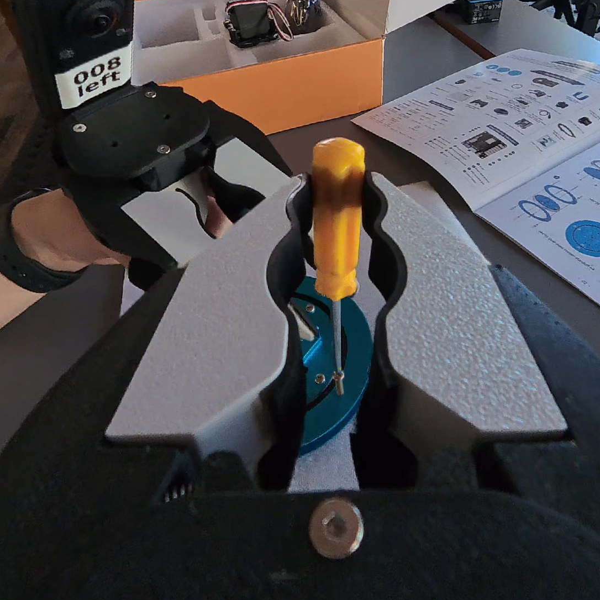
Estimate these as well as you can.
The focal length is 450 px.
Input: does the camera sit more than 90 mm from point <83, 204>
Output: yes
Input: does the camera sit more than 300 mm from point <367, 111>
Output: yes
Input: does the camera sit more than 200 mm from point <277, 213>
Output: no
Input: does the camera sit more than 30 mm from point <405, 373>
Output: yes
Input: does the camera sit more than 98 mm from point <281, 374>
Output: no
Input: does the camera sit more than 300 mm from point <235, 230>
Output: no
